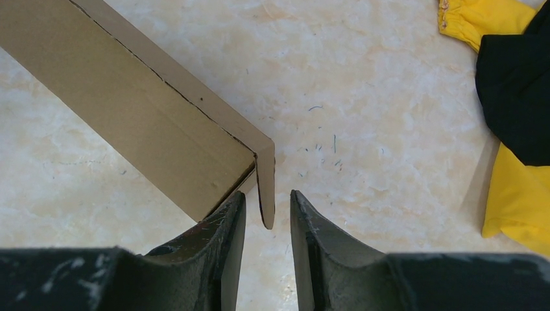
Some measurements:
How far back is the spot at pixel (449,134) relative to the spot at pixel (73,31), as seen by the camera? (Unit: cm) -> 20.8 centimeters
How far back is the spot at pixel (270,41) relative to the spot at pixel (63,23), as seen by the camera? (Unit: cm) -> 20.7 centimeters
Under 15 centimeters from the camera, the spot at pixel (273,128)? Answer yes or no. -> No
